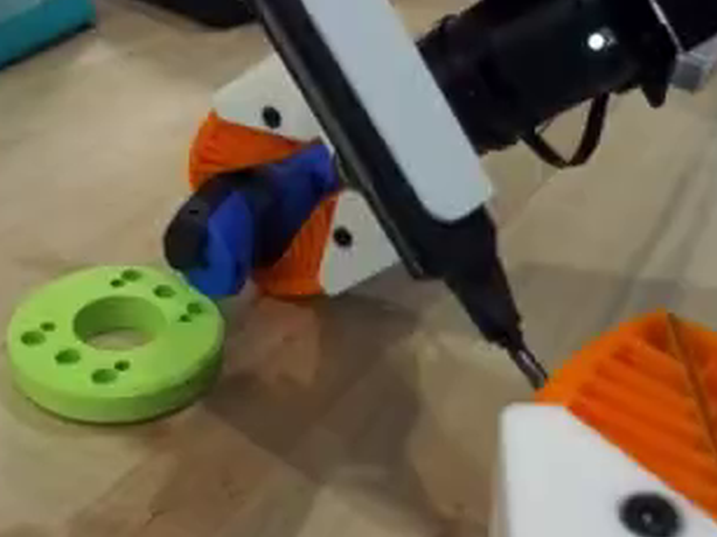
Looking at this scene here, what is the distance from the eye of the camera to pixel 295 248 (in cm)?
43.2

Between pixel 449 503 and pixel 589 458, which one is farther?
pixel 449 503

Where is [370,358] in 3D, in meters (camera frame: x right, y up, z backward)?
(0.006, -0.044, -0.417)

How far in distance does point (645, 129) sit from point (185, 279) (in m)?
0.431

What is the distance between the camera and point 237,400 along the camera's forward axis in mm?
385

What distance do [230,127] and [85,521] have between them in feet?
0.620

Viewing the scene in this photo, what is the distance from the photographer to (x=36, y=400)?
36.3 cm

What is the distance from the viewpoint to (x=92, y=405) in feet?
1.164

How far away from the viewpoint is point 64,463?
34.7cm

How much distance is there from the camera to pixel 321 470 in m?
0.357

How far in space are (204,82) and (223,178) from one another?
0.780 ft

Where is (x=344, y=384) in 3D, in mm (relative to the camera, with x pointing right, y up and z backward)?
(-6, -54, -401)

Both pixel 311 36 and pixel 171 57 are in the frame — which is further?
pixel 171 57

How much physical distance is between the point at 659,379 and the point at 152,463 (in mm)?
254

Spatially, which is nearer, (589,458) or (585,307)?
(589,458)

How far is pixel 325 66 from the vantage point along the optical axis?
240 millimetres

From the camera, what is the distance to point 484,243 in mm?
259

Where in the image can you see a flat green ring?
(115,339)
